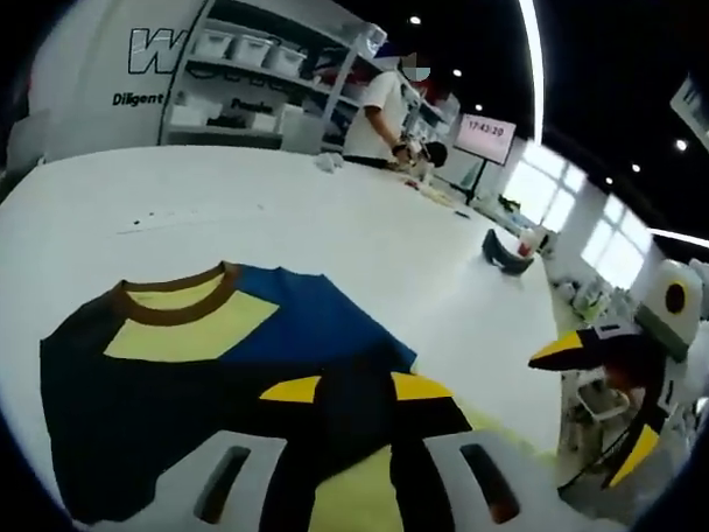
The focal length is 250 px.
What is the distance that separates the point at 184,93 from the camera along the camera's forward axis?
50.22 inches

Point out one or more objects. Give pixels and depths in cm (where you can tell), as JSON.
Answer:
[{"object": "garment", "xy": [199, 358], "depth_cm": 15.2}, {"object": "yellow template", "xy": [352, 510]}, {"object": "white table", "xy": [330, 219], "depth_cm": 47.4}]

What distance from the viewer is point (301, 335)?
21.2 centimetres

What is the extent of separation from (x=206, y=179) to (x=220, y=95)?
223.1cm

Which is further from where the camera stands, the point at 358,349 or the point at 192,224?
the point at 192,224

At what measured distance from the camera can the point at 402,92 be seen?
52.03 inches

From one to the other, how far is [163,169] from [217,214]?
0.940ft

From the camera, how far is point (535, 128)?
310.8 cm

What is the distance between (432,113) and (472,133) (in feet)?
7.880

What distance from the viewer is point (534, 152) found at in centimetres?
381.2

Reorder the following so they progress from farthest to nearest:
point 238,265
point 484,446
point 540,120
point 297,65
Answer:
1. point 540,120
2. point 297,65
3. point 238,265
4. point 484,446

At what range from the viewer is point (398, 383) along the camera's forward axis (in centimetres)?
9.9

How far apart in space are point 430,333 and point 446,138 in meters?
5.072

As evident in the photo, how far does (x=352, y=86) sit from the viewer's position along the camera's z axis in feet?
7.557

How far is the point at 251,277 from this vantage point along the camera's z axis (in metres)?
0.253

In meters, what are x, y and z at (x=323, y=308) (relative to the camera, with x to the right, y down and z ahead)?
(-0.032, 0.044, 0.252)

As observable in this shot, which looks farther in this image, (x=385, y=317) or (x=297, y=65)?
(x=297, y=65)

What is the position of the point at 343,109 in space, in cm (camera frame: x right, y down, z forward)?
(-15.8, -215.2, 290.5)
